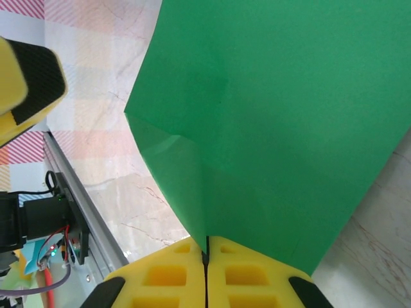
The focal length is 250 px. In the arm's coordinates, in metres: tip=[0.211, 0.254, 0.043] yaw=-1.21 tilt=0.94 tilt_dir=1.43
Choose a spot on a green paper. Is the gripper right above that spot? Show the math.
Green paper: at (276, 116)
Going straight down, the gripper lands at: (244, 236)
Gap right in the picture ≈ 0.012 m
Gap up in the picture ≈ 0.050 m
Picture right, in the arm's axes = (cos(yaw), sin(yaw)) = (cos(-1.21), sin(-1.21)) = (0.353, -0.936)
Picture up, in the arm's axes = (-sin(yaw), cos(yaw)) = (0.936, 0.353)
Move = gap right · picture right + gap up · picture up = 0.012 · (0.353, -0.936) + 0.050 · (0.936, 0.353) = (0.051, 0.006) m
Goal = tip + move = (0.211, 0.254) + (0.051, 0.006) = (0.262, 0.260) m
Length of the move = √(0.051² + 0.006²) = 0.051 m
Lined up (within 0.02 m)? 0.051 ≥ 0.02, so no
